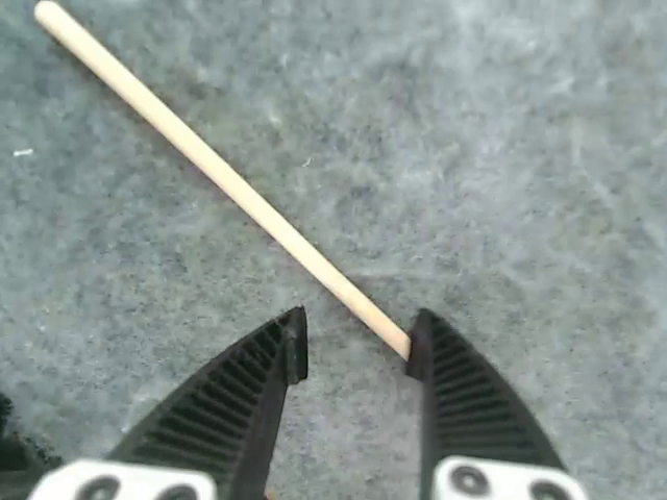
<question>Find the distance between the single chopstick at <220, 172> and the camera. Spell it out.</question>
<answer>Thirteen centimetres.</answer>
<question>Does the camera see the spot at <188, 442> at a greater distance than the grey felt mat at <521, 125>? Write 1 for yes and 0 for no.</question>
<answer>0</answer>
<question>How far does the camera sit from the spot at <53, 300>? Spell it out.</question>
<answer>Fourteen centimetres.</answer>
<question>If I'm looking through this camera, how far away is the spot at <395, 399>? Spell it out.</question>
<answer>Fifteen centimetres.</answer>
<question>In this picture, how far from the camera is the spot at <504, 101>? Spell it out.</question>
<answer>Twelve centimetres.</answer>
